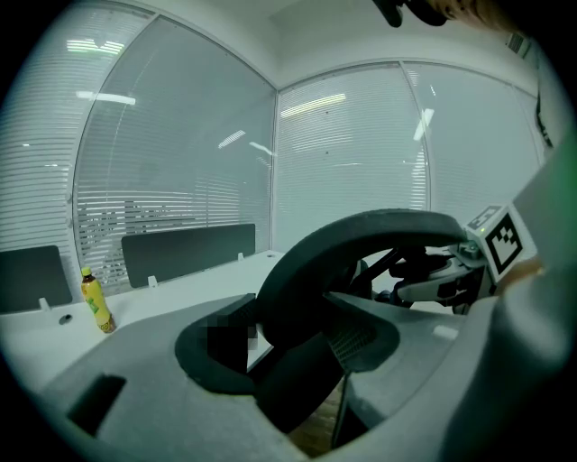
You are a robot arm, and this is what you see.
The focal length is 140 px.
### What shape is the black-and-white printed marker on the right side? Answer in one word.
Square

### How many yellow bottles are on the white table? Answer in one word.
One

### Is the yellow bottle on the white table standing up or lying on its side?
The yellow bottle is standing upright.

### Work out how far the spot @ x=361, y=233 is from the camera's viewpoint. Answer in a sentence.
The estimated depth of the spot @ x=361, y=233 from the camera is 0.069 m.

